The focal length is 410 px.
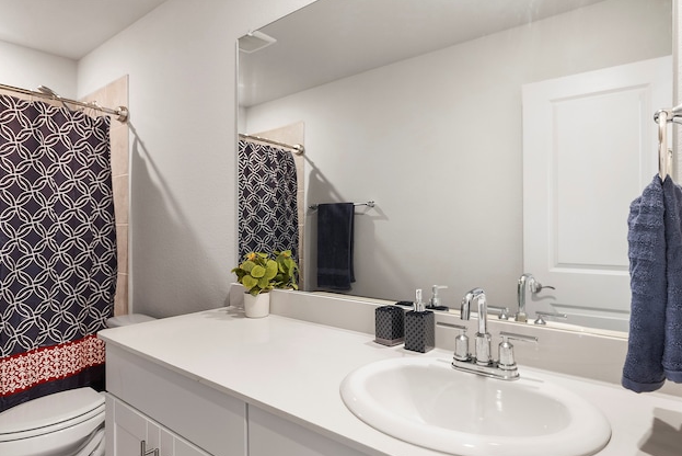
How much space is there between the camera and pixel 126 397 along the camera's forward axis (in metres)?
1.21

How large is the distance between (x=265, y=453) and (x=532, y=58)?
1124 millimetres

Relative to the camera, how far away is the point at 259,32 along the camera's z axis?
1634 millimetres

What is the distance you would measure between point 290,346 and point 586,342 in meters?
0.73

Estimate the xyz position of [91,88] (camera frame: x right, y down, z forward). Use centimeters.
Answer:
(-167, -94, 271)

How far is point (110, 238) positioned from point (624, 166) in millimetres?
2166

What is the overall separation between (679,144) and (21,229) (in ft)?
7.55

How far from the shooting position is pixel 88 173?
2.01 meters

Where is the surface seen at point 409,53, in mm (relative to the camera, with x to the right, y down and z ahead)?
(214, -541, 1259)

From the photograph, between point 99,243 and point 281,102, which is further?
point 99,243

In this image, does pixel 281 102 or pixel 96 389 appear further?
pixel 96 389

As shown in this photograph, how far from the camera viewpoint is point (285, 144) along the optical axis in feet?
5.22

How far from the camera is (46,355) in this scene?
1844 mm

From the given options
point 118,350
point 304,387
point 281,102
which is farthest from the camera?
point 281,102

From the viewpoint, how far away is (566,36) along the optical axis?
1001mm

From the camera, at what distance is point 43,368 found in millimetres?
1834

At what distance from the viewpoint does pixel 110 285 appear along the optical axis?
208 cm

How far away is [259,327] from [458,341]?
700 mm

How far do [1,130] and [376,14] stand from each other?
1.65 meters

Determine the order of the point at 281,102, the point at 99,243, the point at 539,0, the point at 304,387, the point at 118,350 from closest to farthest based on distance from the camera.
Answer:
the point at 304,387 < the point at 539,0 < the point at 118,350 < the point at 281,102 < the point at 99,243

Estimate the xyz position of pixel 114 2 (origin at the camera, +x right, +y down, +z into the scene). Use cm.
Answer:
(-119, -118, 213)

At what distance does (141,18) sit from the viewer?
2266 mm

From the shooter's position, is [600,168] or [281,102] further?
[281,102]
